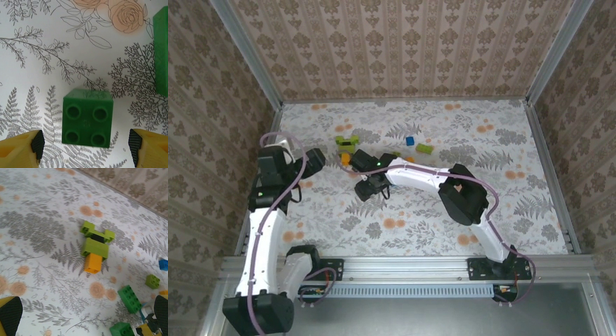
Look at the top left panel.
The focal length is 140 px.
From the viewpoint of this photo, the point at (42, 127) is 13 centimeters away.
Weighing the dark green two-by-two brick at pixel (87, 119) against the point at (54, 52) for camera distance, the nearer is the dark green two-by-two brick at pixel (87, 119).
Comparing how far the point at (89, 153) and the point at (160, 20) are from the camera, the farther is the point at (89, 153).
